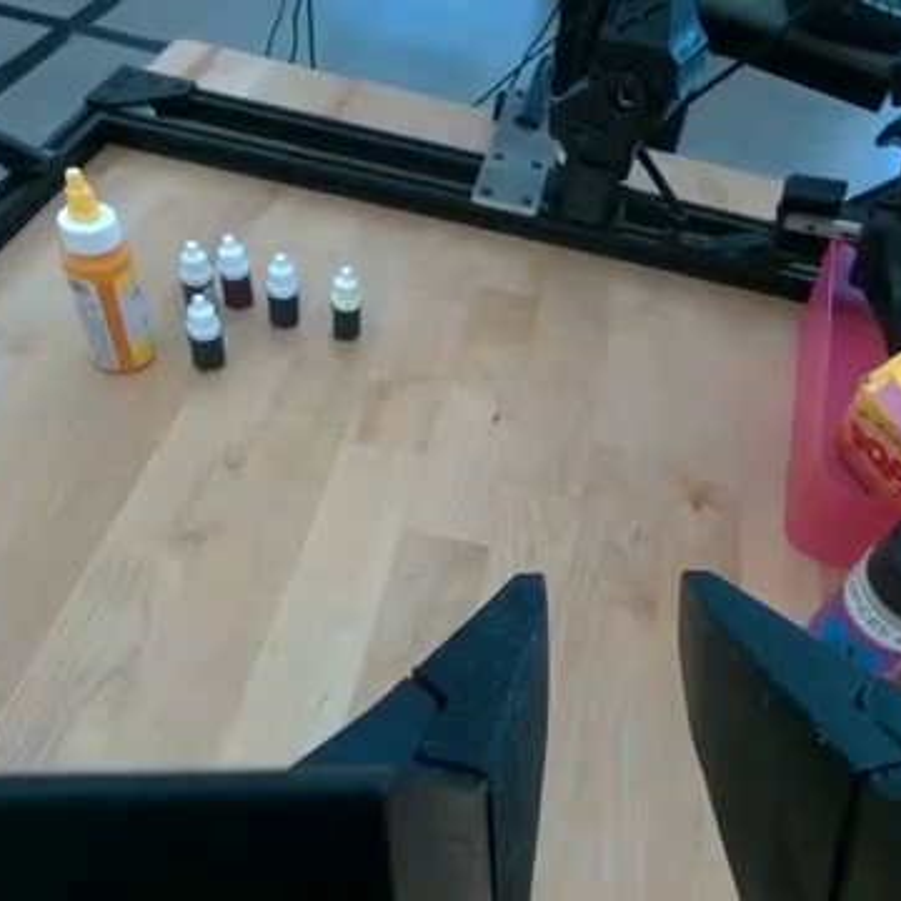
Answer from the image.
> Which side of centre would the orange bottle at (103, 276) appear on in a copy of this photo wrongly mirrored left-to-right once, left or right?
Right
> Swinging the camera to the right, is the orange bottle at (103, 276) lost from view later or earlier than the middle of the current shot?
Earlier
